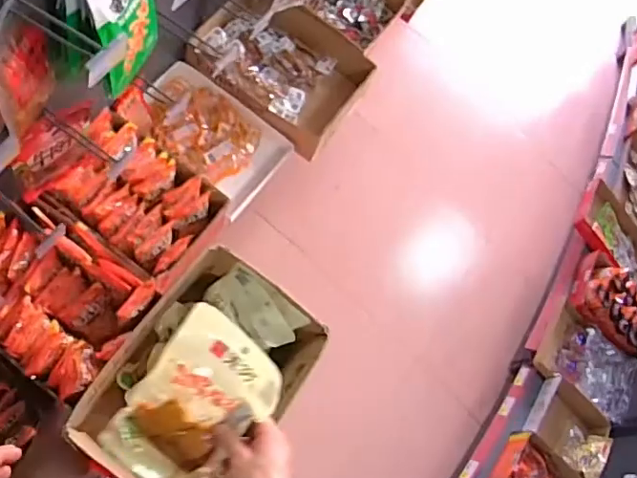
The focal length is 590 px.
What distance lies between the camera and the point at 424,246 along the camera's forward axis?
196.2cm

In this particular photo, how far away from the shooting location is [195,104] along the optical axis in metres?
1.43

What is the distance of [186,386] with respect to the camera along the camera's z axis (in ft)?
2.04

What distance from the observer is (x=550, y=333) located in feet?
5.43

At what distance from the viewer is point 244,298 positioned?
909 millimetres

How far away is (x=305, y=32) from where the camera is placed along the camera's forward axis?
1.56 meters

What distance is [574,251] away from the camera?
1.77 m
